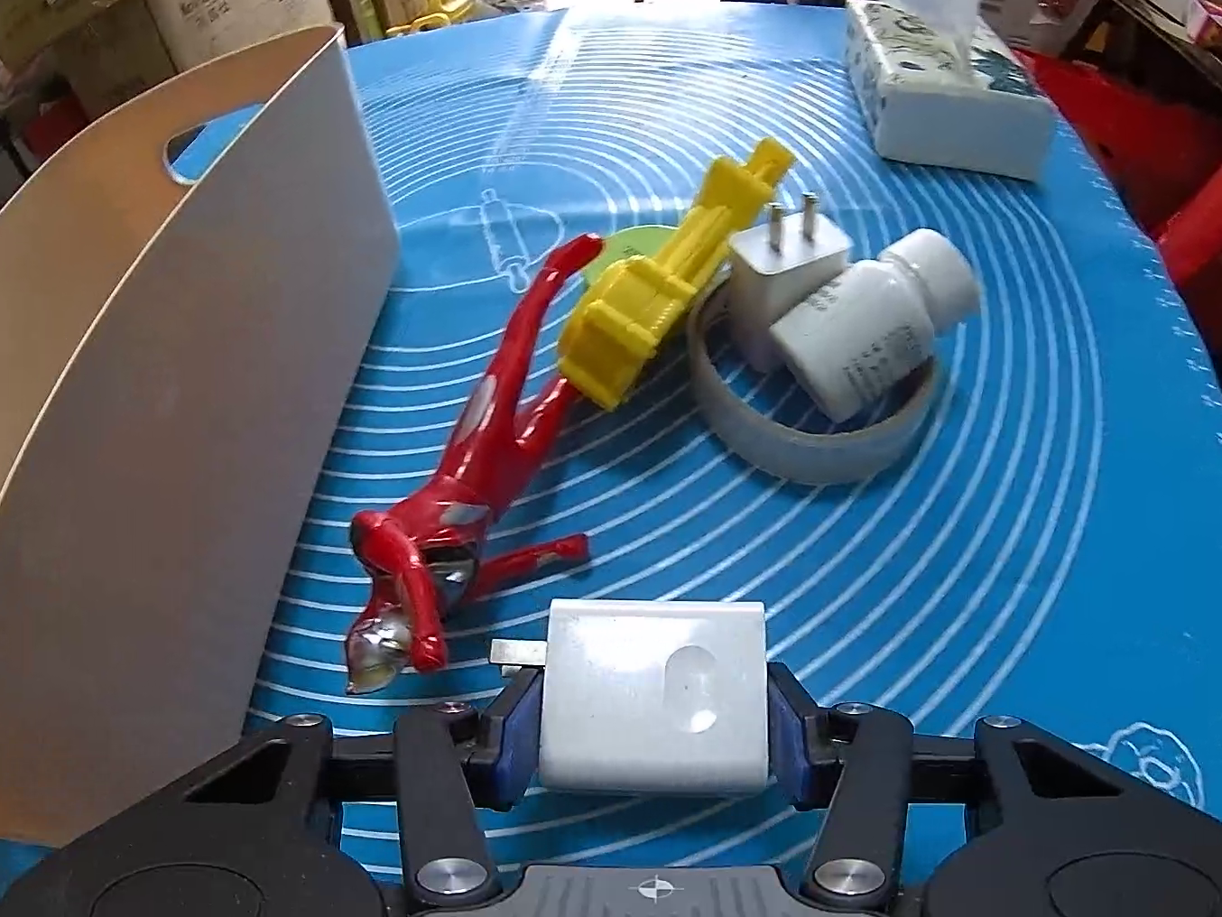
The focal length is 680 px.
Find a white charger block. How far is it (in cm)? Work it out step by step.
Pixel: (655, 696)
Edge pixels: (630, 792), (633, 601)
Span in pixels = √((633 - 630)² + (792 - 601)²) = 191 px
Actual span ≈ 3.7 cm
Depth = focal length × actual span / span in pixels = 680 × 3.7 / 191 = 13.2 cm
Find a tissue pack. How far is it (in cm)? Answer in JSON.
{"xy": [939, 91], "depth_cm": 24.4}
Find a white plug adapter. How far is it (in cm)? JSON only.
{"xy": [782, 281], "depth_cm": 19.0}
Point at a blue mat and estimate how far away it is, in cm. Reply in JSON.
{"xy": [1066, 524], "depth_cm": 18.8}
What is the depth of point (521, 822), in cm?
16.1
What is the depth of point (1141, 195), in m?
0.654
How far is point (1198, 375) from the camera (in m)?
0.213
